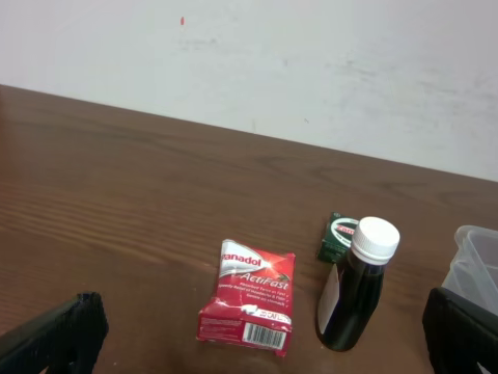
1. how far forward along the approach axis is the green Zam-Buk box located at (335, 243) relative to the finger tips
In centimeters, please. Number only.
22.0
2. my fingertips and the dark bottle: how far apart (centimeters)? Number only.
16.5
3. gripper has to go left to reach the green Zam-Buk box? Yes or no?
No.
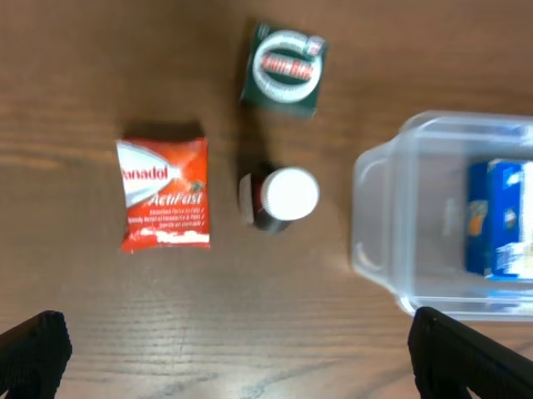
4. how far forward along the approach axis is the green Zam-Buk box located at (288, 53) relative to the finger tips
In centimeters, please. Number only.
24.4
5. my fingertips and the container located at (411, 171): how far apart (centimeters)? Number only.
18.1
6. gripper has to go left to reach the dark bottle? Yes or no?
No.
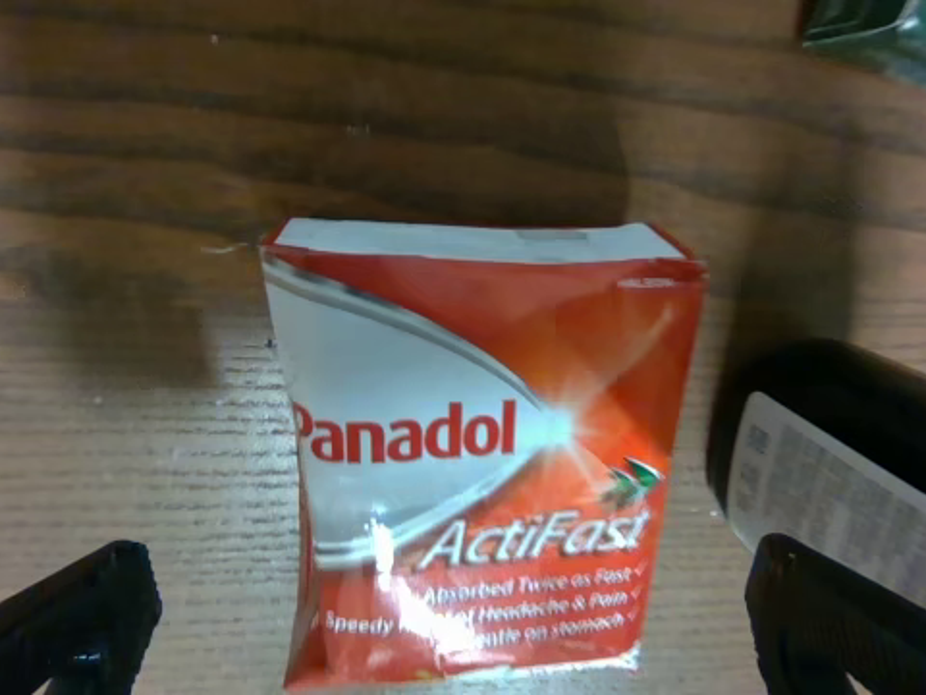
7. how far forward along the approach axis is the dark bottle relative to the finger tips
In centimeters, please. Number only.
1.5
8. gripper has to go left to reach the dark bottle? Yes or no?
No.
